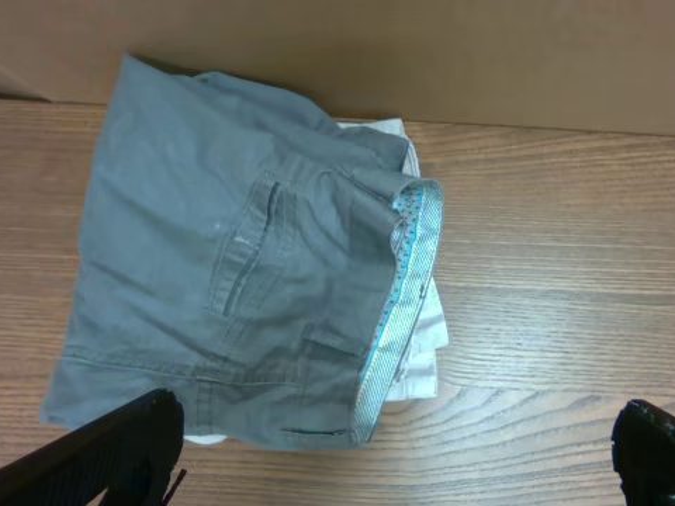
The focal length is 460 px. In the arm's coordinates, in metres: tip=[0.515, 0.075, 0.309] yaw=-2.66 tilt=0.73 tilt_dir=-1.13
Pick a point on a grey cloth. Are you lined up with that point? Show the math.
Grey cloth: pixel (260, 226)
Going straight down, the gripper lands at: (387, 391)
Offset right in the image ≈ -0.101 m
Offset up in the image ≈ 0.123 m
Image right, in the arm's axes = (cos(yaw), sin(yaw)) = (cos(-2.66), sin(-2.66)) = (-0.886, -0.463)
Image up, in the arm's axes = (-sin(yaw), cos(yaw)) = (0.463, -0.886)
Move = offset right * image right + offset up * image up = -0.101 * (-0.886, -0.463) + 0.123 * (0.463, -0.886) = (0.146, -0.062) m
Target = tip + move = (0.515, 0.075) + (0.146, -0.062) = (0.661, 0.013) m
Length of the move = sqrt(0.146^2 + (-0.062)^2) = 0.159 m
Lined up (within 0.02 m)? 0.159 >= 0.02, so no
